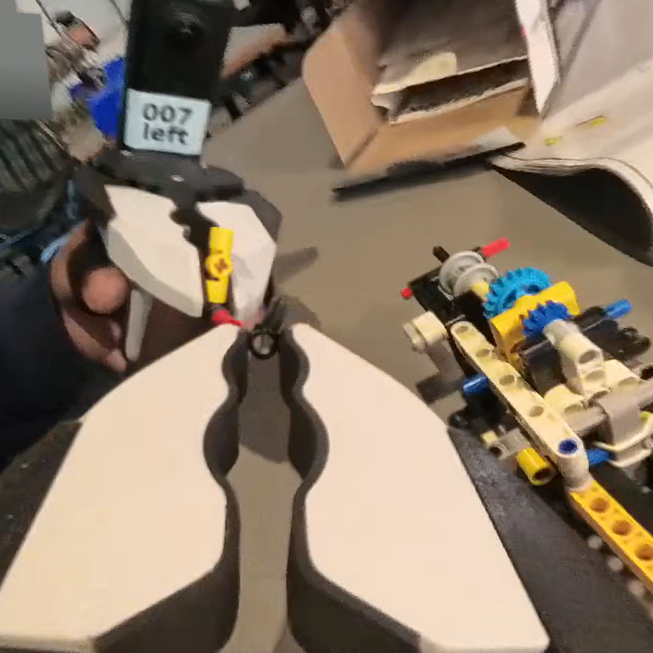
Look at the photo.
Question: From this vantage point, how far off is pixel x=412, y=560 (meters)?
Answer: 0.073 meters.

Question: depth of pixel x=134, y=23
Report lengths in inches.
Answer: 9.9 inches.

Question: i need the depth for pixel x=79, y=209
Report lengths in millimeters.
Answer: 225 millimeters.

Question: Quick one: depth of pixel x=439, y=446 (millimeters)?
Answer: 94 millimeters.

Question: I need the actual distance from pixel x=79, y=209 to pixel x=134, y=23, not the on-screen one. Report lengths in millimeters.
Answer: 90 millimeters.

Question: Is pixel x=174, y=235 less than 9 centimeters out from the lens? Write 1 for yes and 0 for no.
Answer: 0

